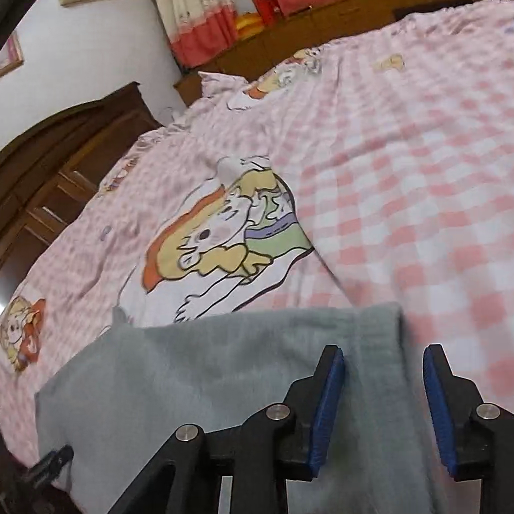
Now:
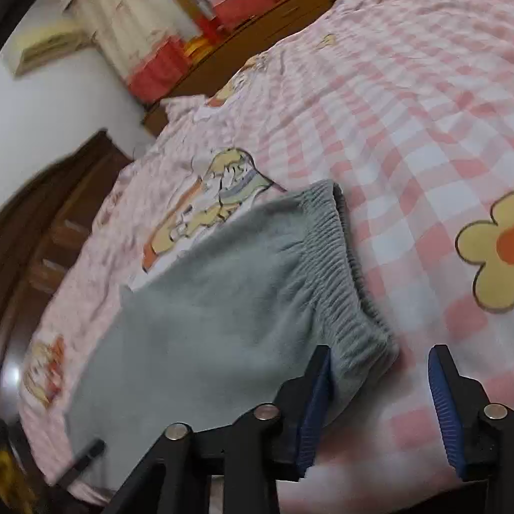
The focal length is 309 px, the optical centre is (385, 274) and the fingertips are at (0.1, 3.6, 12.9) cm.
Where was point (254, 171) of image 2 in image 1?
[293, 219]
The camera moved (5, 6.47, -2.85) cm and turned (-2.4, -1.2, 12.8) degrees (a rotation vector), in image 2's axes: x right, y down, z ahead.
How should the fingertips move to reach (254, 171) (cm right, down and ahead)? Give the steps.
In image 1: (293, 219)
Lens distortion: too large to triangulate
Depth ~ 28.9 cm
Right of the camera ~ -13.6 cm
Down from the camera ~ -10.7 cm
From the fingertips = (right, down, depth) - fingertips = (-13.6, -10.7, 28.9) - (0.1, 3.6, 12.9) = (-13.7, -14.3, 16.0) cm
Between the fingers? no
